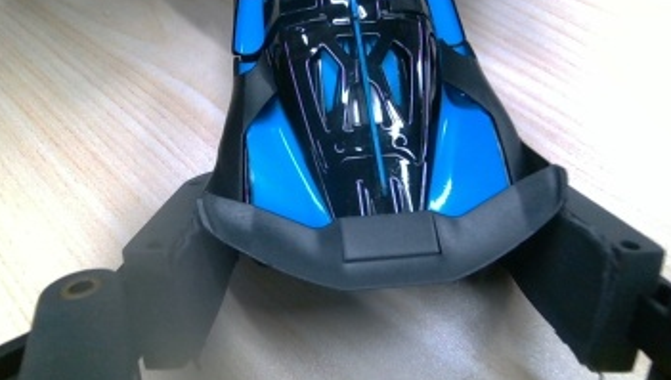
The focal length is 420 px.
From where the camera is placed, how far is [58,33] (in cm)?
14.5

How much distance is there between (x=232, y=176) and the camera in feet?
0.241

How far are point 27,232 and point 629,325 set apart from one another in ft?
0.442

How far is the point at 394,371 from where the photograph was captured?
93mm

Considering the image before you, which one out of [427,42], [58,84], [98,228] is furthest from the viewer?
[58,84]

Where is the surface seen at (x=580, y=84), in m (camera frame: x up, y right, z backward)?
(0.034, 0.078, -0.132)

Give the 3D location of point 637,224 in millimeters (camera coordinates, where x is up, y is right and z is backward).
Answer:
(-9, 79, -109)

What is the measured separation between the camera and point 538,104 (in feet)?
0.420

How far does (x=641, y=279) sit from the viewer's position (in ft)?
0.204

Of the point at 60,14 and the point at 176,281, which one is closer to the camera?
the point at 176,281

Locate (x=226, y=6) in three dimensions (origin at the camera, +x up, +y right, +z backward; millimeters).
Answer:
(68, -40, -151)

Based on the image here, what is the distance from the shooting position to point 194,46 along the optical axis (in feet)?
0.463

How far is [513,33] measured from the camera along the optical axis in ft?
0.469

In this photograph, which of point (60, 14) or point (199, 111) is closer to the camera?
point (199, 111)

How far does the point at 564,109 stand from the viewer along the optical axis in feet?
0.417

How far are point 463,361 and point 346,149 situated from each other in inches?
2.19

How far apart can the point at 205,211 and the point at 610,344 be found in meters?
0.068

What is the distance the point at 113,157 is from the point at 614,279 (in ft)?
0.403

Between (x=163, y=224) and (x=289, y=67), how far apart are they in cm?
3.9

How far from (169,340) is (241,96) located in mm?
46

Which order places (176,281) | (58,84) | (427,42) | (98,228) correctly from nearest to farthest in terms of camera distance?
(176,281) < (427,42) < (98,228) < (58,84)

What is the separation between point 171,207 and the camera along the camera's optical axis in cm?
7.5

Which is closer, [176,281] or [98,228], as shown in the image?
[176,281]
